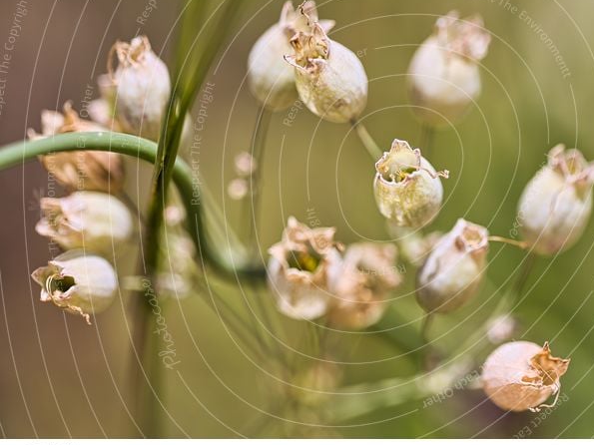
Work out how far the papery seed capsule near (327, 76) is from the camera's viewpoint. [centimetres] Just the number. 11.9
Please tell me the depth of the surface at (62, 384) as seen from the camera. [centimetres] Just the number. 14.7
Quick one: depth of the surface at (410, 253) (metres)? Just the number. 0.128
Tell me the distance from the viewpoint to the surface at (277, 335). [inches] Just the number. 5.5
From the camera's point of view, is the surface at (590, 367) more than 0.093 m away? Yes.
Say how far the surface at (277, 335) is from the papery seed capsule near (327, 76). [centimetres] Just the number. 3.9
